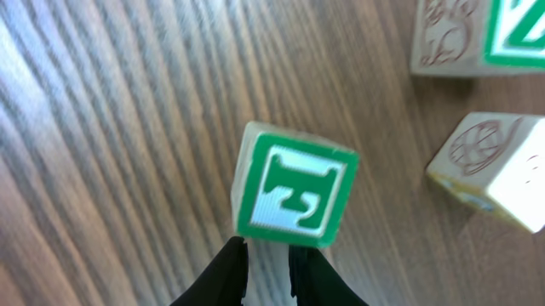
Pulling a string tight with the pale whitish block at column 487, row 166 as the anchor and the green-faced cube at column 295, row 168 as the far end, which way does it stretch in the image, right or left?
Left
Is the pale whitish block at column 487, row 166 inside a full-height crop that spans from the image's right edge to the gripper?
Yes
